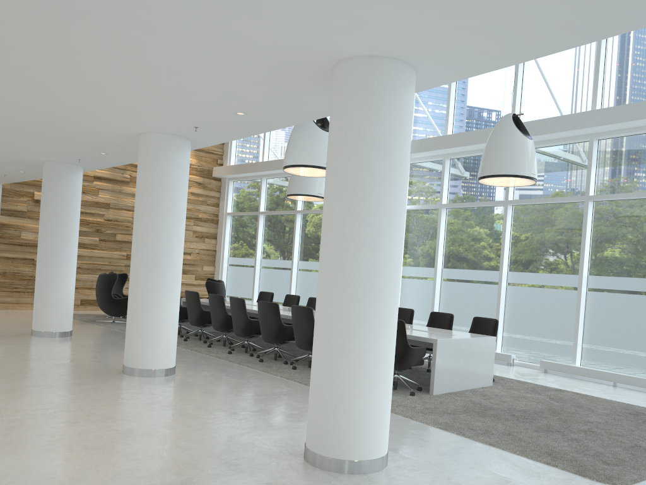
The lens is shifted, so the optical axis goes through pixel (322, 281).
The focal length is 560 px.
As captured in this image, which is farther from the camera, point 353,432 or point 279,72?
point 279,72

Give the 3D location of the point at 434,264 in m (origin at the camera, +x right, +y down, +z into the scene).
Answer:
(2.46, -0.37, 12.29)

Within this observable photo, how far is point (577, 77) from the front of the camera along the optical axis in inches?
405

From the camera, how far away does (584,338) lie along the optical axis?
9944 millimetres

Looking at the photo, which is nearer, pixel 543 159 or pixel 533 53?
pixel 533 53

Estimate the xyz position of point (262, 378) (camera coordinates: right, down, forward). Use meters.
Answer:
(-0.82, 1.32, 7.58)

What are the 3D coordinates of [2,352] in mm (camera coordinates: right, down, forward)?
(-4648, 1026, 8122)

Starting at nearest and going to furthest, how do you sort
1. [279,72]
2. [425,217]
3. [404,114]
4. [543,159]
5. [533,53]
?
[533,53]
[404,114]
[279,72]
[543,159]
[425,217]

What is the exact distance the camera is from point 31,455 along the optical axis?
13.3 ft

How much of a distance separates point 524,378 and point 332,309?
6.16 meters

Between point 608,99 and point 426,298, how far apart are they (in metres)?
5.26

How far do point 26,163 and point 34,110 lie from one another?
4.42 m

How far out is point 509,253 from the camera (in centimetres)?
1116

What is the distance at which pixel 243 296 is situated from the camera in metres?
17.3

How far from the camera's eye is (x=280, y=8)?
350 cm

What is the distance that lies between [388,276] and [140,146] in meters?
4.43

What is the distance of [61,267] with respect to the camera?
390 inches

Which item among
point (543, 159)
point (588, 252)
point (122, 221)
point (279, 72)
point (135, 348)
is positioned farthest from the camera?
point (122, 221)

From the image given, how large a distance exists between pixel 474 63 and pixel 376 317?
6.61 feet

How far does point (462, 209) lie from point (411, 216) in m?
1.39

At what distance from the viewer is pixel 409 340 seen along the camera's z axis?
27.5 feet

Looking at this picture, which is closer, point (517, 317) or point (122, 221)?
point (517, 317)

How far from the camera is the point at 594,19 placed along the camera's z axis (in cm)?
334
